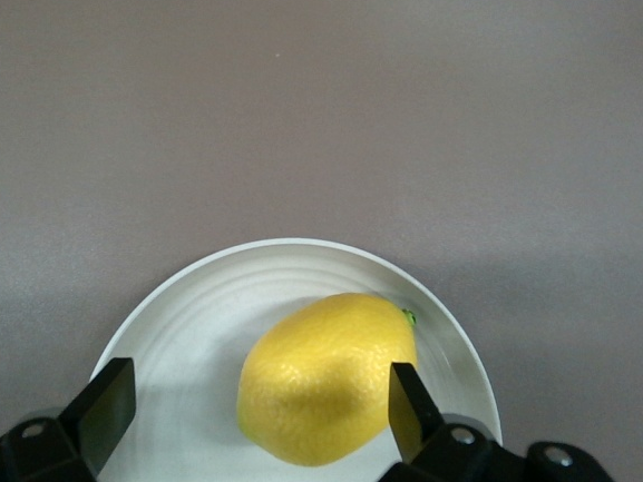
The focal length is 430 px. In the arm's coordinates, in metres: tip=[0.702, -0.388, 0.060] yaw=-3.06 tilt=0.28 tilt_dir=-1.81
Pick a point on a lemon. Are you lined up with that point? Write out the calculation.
Lemon: at (312, 395)
Going straight down, the gripper lands at: (262, 381)
Error right in the image ≈ 0.019 m
Error up in the image ≈ -0.005 m
Image right, in the arm's axes = (cos(yaw), sin(yaw)) = (cos(-3.06), sin(-3.06)) = (-0.997, -0.082)
Image up, in the arm's axes = (-sin(yaw), cos(yaw)) = (0.082, -0.997)
Move = error right × image right + error up × image up = 0.019 × (-0.997, -0.082) + (-0.005) × (0.082, -0.997) = (-0.019, 0.003) m
Goal = tip + move = (0.702, -0.388) + (-0.019, 0.003) = (0.683, -0.385) m
Distance to move = √((-0.019)² + 0.003²) = 0.019 m
Lined up (within 0.02 m)? 0.019 < 0.02, so yes
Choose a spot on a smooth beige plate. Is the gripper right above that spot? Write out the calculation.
Smooth beige plate: at (191, 334)
Going straight down, the gripper lands at: (262, 381)
Error right in the image ≈ -0.034 m
Error up in the image ≈ 0.014 m
Image right, in the arm's axes = (cos(yaw), sin(yaw)) = (cos(-3.06), sin(-3.06)) = (-0.997, -0.082)
Image up, in the arm's axes = (-sin(yaw), cos(yaw)) = (0.082, -0.997)
Move = error right × image right + error up × image up = -0.034 × (-0.997, -0.082) + 0.014 × (0.082, -0.997) = (0.035, -0.011) m
Goal = tip + move = (0.702, -0.388) + (0.035, -0.011) = (0.737, -0.399) m
Distance to move = √(0.035² + (-0.011)²) = 0.037 m
Lined up (within 0.02 m)? 0.037 ≥ 0.02, so no
